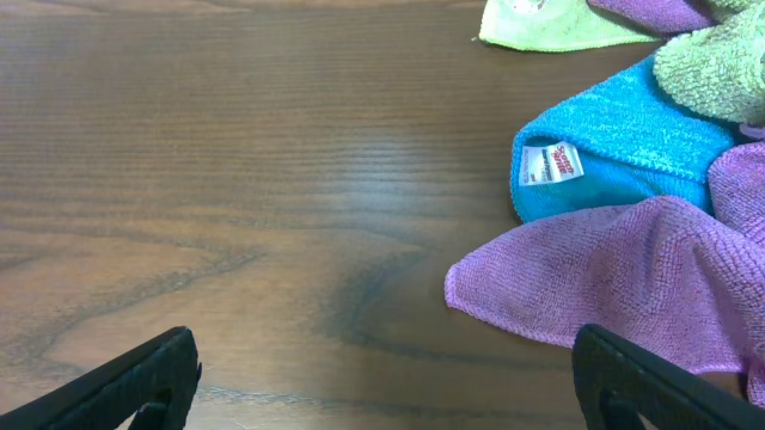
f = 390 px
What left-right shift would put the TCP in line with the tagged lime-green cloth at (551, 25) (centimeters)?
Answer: right: 10.5 centimeters
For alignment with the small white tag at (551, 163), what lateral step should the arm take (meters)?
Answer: right: 0.088 meters
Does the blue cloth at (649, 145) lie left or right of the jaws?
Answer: right
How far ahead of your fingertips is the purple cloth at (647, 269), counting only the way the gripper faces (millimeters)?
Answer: about 50 millimeters
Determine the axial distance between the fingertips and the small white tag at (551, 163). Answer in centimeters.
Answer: about 12.0 centimeters
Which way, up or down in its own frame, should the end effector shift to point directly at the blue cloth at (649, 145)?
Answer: up
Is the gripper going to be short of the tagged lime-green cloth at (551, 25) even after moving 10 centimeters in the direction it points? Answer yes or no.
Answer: yes
